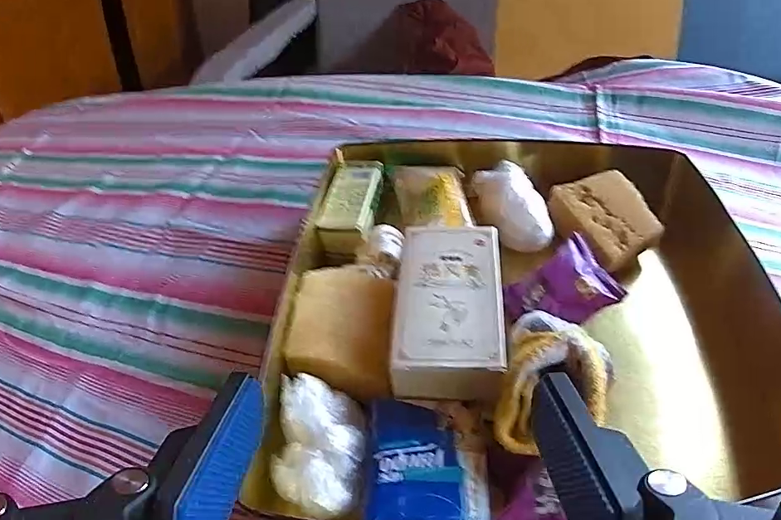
Prompt: Does moving the yellow knit a short way to the right in the image take it farther from the yellow sponge at <338, 328>?
Response: Yes.

Prompt: If the brown sponge at <607, 216> were pushed to the left in the image, would it end up nearer the photo's centre?
Response: Yes.

Prompt: In a horizontally flipped copy of this photo, which side would the yellow knit be on compared with the yellow sponge at <338, 328>, right or left?
Response: Left.

Prompt: With y measured downward from the top of the image, whose center has the lower y number, the blue tissue pack or the brown sponge at <607, 216>?
Response: The brown sponge.

Prompt: If the photo is trimmed a little at a time from the bottom, which of the purple packet at <566, 283> or the blue tissue pack gets cut off first?
Response: The blue tissue pack.

Prompt: With x counting up from the image's left edge, would assigning the purple packet at <566, 283>'s x to the blue tissue pack by mistake give an x that is too small or too large?
Response: Too large.

